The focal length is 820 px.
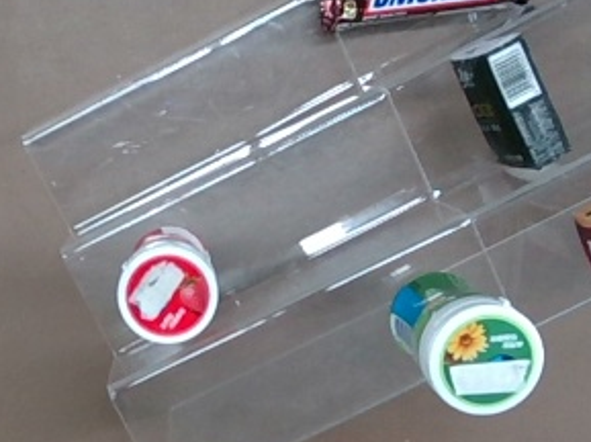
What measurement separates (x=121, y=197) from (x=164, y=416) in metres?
0.160

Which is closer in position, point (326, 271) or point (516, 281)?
point (516, 281)

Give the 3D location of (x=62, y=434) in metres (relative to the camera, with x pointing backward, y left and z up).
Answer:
(-0.590, 0.174, -0.161)

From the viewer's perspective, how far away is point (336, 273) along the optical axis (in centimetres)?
56.3

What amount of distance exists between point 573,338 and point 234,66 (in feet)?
1.028

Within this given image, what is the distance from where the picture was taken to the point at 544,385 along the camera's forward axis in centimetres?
62.6

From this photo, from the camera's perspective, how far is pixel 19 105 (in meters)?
0.548

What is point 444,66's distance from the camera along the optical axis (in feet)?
1.889

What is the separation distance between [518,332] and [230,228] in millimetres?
265

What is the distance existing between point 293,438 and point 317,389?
0.043 meters

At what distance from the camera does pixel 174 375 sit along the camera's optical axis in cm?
58.2

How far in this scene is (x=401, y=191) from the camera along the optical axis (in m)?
0.588

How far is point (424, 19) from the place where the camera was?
561 mm

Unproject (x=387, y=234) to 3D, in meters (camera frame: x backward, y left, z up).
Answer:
(-0.581, -0.063, -0.009)

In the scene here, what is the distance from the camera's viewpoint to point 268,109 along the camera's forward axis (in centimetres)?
56.6

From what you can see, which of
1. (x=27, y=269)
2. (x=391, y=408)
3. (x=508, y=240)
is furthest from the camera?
(x=391, y=408)

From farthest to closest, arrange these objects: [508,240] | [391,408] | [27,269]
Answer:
[391,408] > [27,269] > [508,240]

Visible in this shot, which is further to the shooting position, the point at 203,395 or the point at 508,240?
the point at 203,395

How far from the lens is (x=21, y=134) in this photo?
550mm

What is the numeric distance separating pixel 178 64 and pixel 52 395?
0.854 feet

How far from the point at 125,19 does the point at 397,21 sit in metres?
0.183

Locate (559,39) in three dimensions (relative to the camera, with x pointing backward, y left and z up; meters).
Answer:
(-0.584, -0.176, 0.123)
